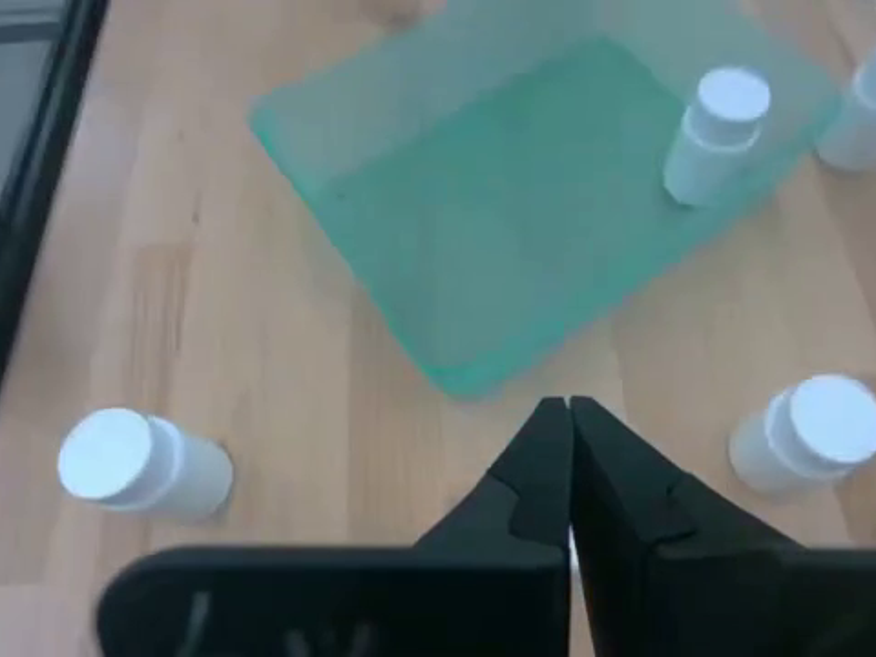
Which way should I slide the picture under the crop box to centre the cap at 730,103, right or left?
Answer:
left
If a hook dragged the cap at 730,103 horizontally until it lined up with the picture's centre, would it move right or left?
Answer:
left
